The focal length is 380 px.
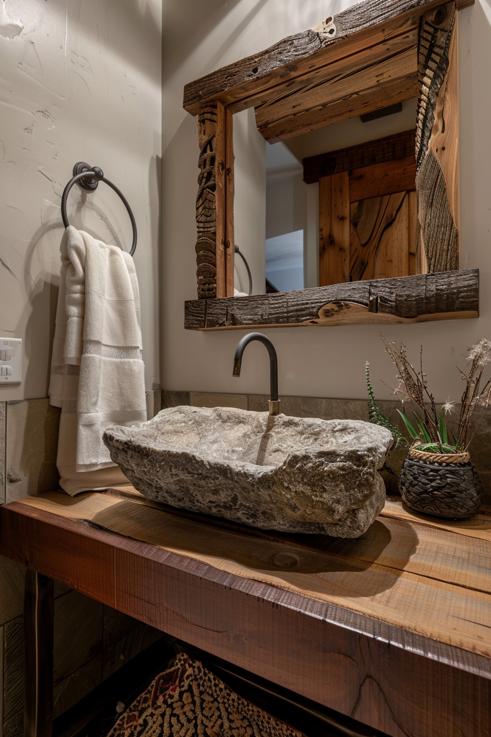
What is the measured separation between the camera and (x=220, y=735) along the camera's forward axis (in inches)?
38.3

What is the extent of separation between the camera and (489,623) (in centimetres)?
49

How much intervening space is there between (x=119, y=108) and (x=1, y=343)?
0.89m

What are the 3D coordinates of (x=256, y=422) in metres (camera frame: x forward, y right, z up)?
(0.99, 0.03, -0.14)

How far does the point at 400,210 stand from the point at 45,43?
42.6 inches

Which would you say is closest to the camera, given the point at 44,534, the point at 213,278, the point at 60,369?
the point at 44,534

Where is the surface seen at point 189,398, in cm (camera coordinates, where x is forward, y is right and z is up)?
(135, -20, -11)

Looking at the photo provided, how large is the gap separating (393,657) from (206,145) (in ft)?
4.59

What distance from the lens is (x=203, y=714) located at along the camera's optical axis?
3.38ft

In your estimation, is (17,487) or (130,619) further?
(130,619)

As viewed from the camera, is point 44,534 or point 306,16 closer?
point 44,534

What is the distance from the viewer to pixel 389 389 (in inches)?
40.0

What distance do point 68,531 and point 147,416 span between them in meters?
0.53

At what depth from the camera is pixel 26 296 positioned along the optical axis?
1021 mm

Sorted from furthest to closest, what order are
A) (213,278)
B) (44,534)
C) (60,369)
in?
(213,278) > (60,369) > (44,534)

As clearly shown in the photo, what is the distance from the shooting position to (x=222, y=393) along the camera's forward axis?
128 cm

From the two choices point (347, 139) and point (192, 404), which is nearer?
point (347, 139)

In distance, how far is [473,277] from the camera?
86 cm

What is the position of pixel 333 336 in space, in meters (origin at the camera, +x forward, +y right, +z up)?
(1.10, 0.26, 0.09)

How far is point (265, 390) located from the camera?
3.97 feet

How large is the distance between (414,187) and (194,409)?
2.73 feet

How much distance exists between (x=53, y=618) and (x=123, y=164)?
1.39 metres

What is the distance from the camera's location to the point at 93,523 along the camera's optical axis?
831 mm
